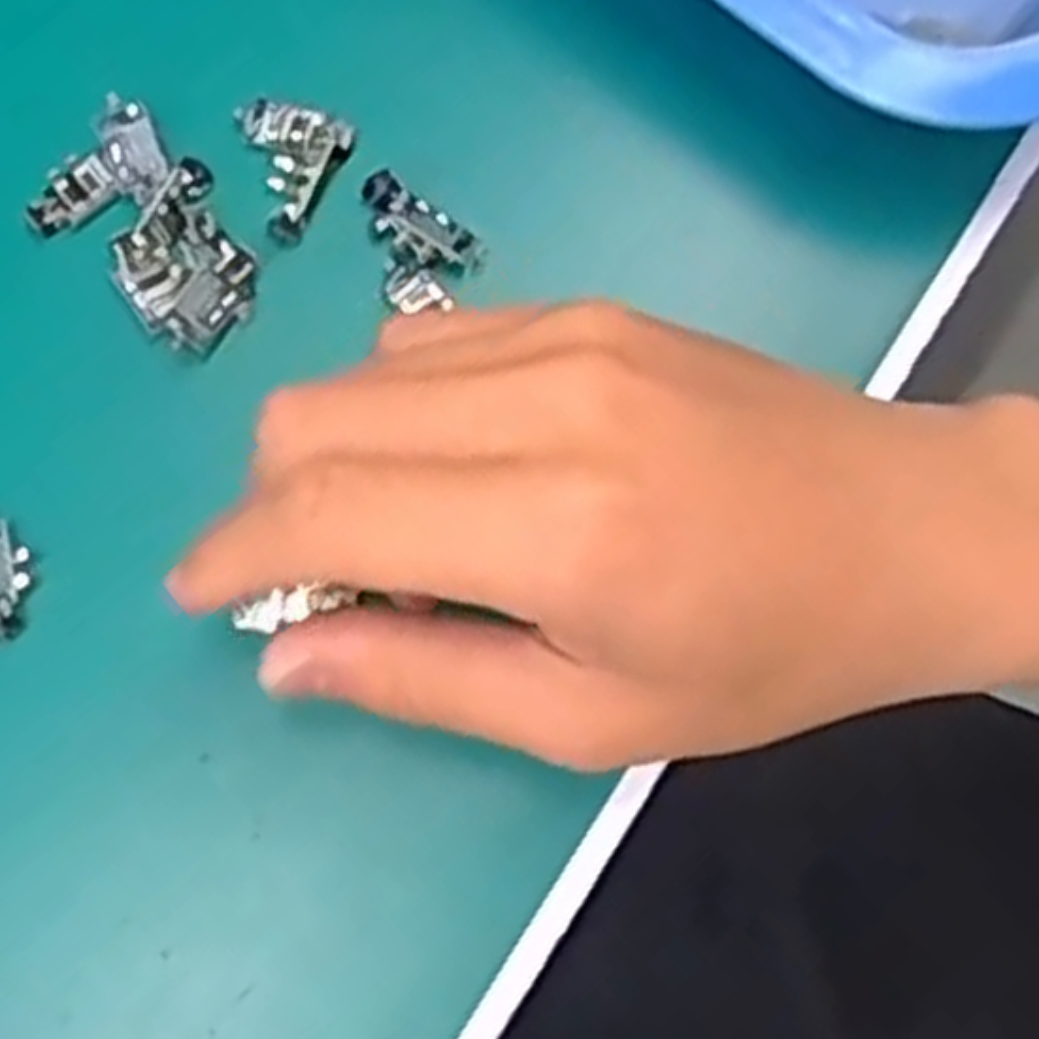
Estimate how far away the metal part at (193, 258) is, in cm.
32.5
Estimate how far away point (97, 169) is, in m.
0.33
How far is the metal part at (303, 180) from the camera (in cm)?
33.3
